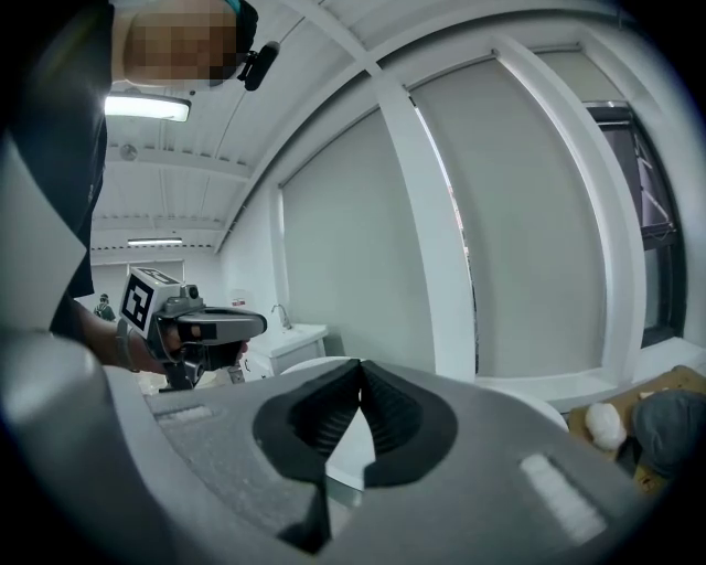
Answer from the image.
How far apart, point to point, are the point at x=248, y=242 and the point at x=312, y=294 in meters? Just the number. 1.68
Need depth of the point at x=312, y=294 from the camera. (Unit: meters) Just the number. 1.65
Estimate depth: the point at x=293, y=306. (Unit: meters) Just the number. 1.88
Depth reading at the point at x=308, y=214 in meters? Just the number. 1.66
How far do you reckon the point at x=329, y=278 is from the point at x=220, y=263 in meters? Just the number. 4.85
